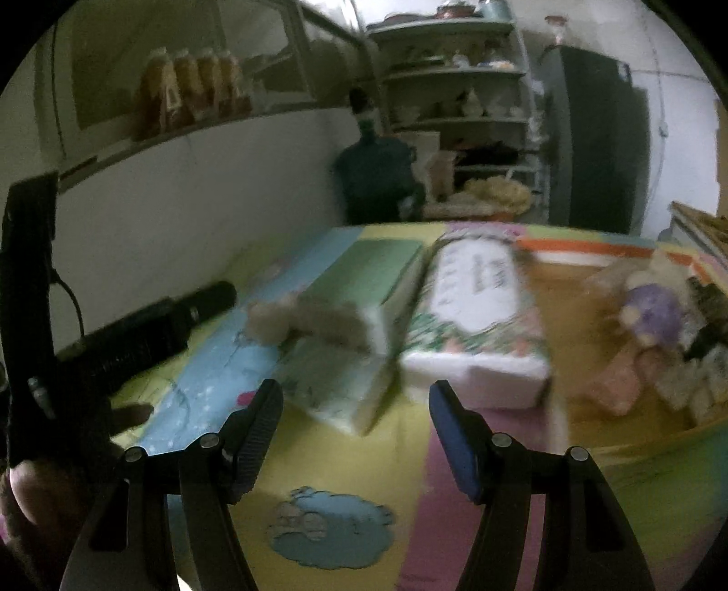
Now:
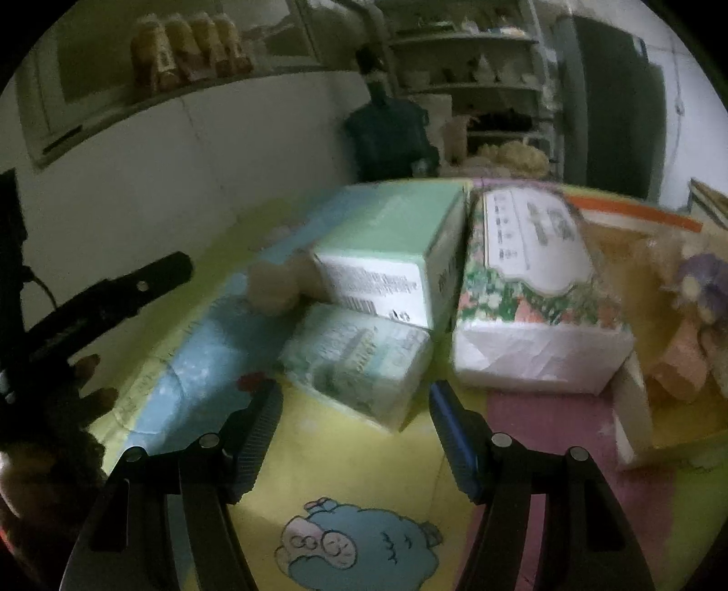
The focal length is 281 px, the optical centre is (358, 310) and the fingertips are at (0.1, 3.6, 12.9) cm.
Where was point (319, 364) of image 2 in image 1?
[303, 383]
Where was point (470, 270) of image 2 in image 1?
[416, 314]
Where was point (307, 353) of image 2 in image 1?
[294, 374]
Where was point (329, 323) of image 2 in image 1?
[312, 352]
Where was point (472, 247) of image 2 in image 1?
[422, 295]
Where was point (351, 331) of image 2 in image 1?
[328, 358]
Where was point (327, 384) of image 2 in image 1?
[309, 398]
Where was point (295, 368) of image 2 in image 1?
[285, 385]
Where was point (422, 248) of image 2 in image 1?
[381, 297]
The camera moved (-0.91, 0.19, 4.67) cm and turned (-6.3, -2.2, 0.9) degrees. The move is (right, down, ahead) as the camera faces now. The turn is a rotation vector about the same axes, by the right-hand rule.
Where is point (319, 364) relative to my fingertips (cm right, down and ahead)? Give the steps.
Same point in image 1: (303, 383)
Lens distortion: too large to triangulate
Depth by eye ≈ 13.9 cm
Right of the camera = (x - centre x) * depth / focal length = (319 - 358) * 13.9 / 281 = -1.9 cm
Down from the camera = (y - centre y) * depth / focal length = (364 - 310) * 13.9 / 281 = 2.7 cm
Offset = (right, down, depth) - fingertips = (-1.9, 2.7, 13.9) - (0.1, 3.6, 12.9) = (-2.0, -0.9, 1.0) cm
Between the fingers? maybe
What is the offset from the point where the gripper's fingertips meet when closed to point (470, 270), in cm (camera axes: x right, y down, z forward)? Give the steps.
Same point in image 1: (416, 314)
Lens distortion: too large to triangulate
Depth by eye ≈ 12.2 cm
Right of the camera ≈ 5.2 cm
Down from the camera ≈ -1.8 cm
Offset = (right, down, depth) - fingertips = (5.2, -1.8, 12.2) - (0.1, 3.6, 12.9) = (5.1, -5.4, -0.7) cm
Between the fingers? no
